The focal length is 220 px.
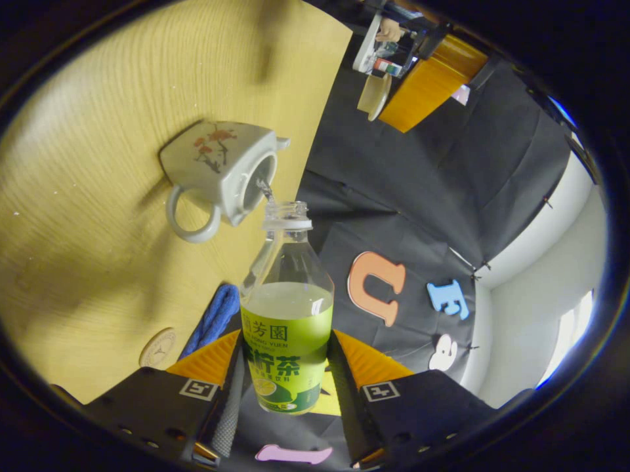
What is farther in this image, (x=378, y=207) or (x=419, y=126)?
(x=378, y=207)

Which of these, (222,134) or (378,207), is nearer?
(222,134)

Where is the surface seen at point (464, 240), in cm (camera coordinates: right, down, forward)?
(104.4, 3.0, 119.6)

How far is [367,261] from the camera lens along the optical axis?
0.93m

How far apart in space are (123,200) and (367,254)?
3.118 feet

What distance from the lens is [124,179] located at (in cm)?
7.1

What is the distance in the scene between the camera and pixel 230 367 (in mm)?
79

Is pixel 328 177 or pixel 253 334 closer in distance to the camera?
pixel 253 334

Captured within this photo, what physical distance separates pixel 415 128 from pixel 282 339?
3.442ft

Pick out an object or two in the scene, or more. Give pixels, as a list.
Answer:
- towel [212,318]
- pale teapot lid [374,95]
- round coaster [157,347]

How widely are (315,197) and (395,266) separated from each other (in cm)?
56.4

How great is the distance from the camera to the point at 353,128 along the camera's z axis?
83.8 cm

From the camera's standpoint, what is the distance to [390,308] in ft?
2.78

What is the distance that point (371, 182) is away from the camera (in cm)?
107.0

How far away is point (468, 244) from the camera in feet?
3.98

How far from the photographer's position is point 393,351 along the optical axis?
0.73 meters

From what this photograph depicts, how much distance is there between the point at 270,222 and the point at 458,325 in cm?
142.8

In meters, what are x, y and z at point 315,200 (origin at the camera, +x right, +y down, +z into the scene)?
(0.004, -0.204, 1.049)
